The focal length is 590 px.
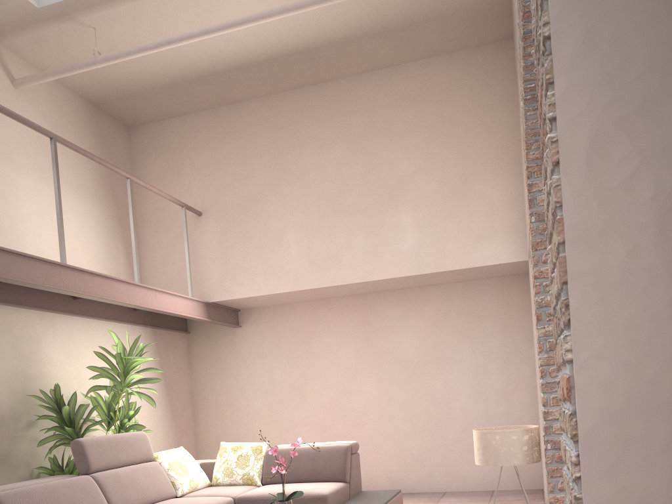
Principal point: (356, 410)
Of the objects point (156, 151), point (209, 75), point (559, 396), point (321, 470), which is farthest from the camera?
point (156, 151)

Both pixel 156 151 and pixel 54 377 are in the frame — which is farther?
pixel 156 151

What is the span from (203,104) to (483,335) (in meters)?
3.78

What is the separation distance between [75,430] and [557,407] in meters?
3.79

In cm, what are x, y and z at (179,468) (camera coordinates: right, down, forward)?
(-149, 48, 501)

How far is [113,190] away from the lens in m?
6.26

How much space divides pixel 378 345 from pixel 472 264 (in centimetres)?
145

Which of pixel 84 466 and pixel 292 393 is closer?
pixel 84 466

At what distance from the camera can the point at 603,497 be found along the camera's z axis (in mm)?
1130

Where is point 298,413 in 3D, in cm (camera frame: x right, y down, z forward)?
(-66, 3, 690)

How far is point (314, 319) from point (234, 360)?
1.11 metres

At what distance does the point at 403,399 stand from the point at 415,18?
139 inches

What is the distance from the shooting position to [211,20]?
16.0 ft

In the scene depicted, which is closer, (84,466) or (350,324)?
(84,466)

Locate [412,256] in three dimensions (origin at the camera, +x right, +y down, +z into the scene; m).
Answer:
(0.55, -1.50, 5.78)

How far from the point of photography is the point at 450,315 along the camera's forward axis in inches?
251

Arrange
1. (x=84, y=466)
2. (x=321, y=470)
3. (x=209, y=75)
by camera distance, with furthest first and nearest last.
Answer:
(x=209, y=75)
(x=321, y=470)
(x=84, y=466)

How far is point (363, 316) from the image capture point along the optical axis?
6636 millimetres

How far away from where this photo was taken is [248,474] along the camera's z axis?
17.2 feet

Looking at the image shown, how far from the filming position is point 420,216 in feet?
18.8

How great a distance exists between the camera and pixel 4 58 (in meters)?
5.01

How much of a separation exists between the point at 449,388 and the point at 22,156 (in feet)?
14.8

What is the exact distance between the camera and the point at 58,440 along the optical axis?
185 inches
